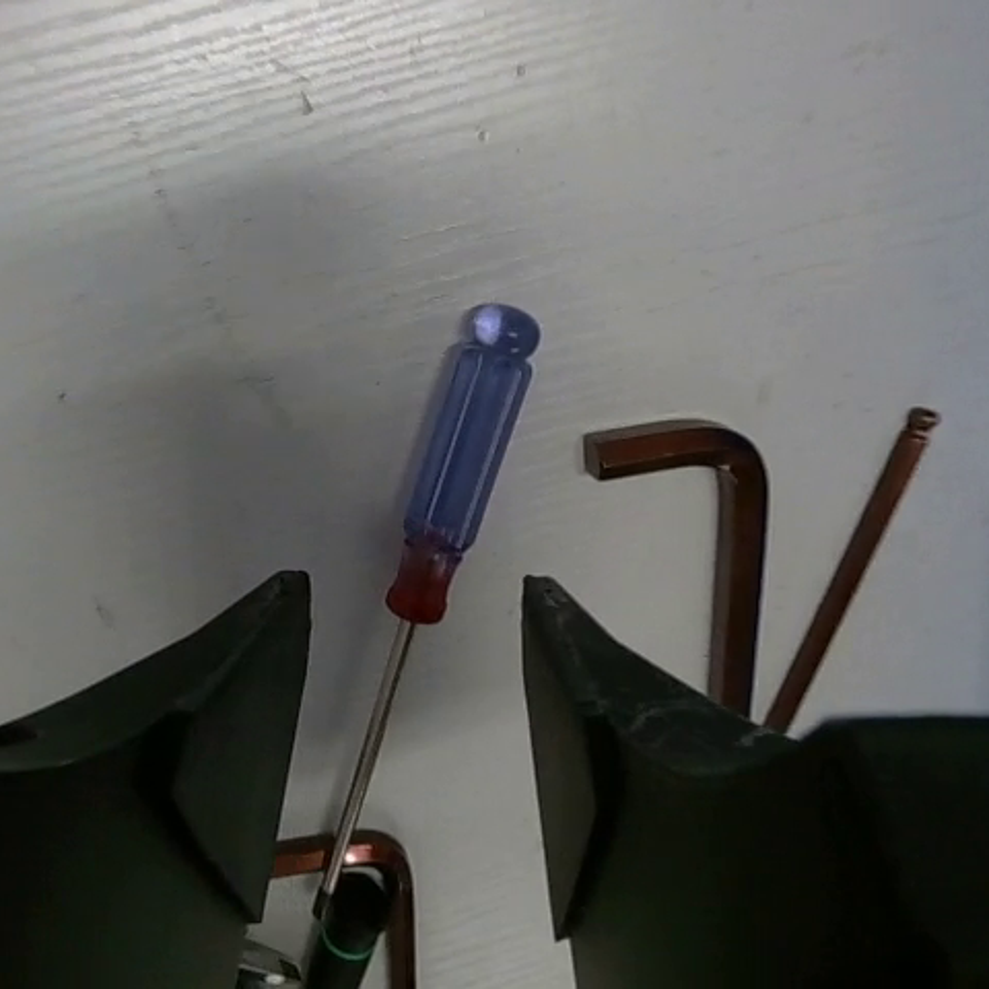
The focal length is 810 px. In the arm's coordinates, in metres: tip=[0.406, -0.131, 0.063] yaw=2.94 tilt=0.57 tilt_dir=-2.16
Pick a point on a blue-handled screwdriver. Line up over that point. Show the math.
Blue-handled screwdriver: at (468, 441)
Going straight down, the gripper lands at: (374, 507)
Error right in the image ≈ 0.020 m
Error up in the image ≈ 0.017 m
Image right, in the arm's axes = (cos(yaw), sin(yaw)) = (cos(2.94), sin(2.94)) = (-0.980, 0.200)
Image up, in the arm's axes = (-sin(yaw), cos(yaw)) = (-0.200, -0.980)
Move = error right × image right + error up × image up = 0.020 × (-0.980, 0.200) + 0.017 × (-0.200, -0.980) = (-0.023, -0.013) m
Target = tip + move = (0.406, -0.131) + (-0.023, -0.013) = (0.383, -0.144) m
Distance to move = √((-0.023)² + (-0.013)²) = 0.026 m
Lined up already (within 0.02 m)? 0.026 ≥ 0.02, so no
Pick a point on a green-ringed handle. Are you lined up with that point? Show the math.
Green-ringed handle: at (324, 946)
Going straight down, the gripper lands at: (374, 507)
Error right in the image ≈ -0.019 m
Error up in the image ≈ -0.133 m
Image right, in the arm's axes = (cos(yaw), sin(yaw)) = (cos(2.94), sin(2.94)) = (-0.980, 0.200)
Image up, in the arm's axes = (-sin(yaw), cos(yaw)) = (-0.200, -0.980)
Move = error right × image right + error up × image up = -0.019 × (-0.980, 0.200) + (-0.133) × (-0.200, -0.980) = (0.045, 0.127) m
Target = tip + move = (0.406, -0.131) + (0.045, 0.127) = (0.451, -0.004) m
Distance to move = √(0.045² + 0.127²) = 0.135 m
Lined up (within 0.02 m)? 0.135 ≥ 0.02, so no
